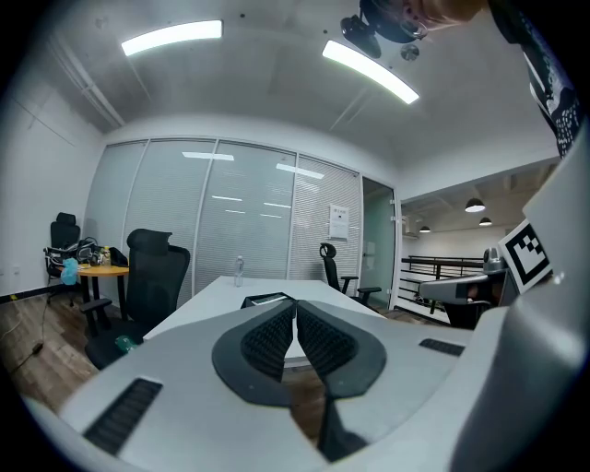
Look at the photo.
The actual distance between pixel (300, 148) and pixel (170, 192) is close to 1.82 metres.
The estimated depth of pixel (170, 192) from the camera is 1.30 metres.
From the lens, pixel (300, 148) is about 1.82 metres away.
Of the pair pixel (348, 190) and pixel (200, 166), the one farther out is pixel (348, 190).
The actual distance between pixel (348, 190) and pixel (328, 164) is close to 0.50 metres.
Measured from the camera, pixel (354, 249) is 1.93 metres away.
